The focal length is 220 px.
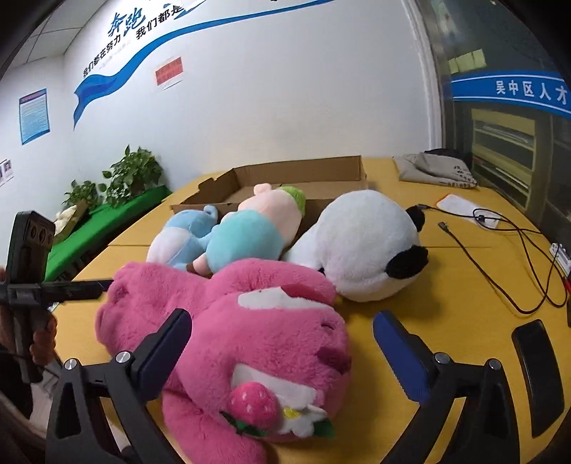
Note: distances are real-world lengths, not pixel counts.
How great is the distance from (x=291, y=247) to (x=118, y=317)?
251 mm

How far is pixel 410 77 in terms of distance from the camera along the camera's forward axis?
652 mm

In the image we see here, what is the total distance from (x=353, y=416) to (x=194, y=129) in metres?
1.36

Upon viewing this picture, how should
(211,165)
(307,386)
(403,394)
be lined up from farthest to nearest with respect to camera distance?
(211,165) → (403,394) → (307,386)

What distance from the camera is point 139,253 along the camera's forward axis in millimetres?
502

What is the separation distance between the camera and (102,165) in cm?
135.8

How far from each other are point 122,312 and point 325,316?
192 millimetres

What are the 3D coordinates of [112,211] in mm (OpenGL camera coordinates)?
(-1108, 224, -1105)

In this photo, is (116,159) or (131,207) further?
(116,159)

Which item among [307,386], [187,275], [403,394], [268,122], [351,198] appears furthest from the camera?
[268,122]

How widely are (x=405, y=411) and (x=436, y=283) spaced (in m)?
0.19

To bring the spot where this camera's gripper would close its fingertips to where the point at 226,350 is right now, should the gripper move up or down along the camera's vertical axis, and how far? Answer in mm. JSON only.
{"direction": "down", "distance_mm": 29}

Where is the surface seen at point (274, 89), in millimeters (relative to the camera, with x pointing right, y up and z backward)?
(-40, 752, -863)

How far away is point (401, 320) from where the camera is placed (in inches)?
8.87

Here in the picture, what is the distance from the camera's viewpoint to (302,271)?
227 mm

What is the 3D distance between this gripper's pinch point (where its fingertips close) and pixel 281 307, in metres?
0.02

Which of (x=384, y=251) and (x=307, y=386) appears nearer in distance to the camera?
(x=307, y=386)

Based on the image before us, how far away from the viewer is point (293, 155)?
104.3cm

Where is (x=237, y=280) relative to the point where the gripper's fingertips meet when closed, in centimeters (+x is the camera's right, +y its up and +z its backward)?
(-4.5, 0.3, -8.1)

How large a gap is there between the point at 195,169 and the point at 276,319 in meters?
1.30

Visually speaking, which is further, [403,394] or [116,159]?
[116,159]

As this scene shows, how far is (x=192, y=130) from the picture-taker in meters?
1.07

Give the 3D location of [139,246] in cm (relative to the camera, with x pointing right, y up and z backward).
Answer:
(-41.5, -0.2, -54.1)

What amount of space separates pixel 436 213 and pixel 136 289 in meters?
0.57

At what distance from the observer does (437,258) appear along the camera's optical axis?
11.69 inches

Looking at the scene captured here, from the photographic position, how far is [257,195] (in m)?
0.34

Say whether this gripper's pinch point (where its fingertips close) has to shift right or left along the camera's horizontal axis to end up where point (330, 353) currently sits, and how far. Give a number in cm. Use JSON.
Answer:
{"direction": "right", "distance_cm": 2.9}
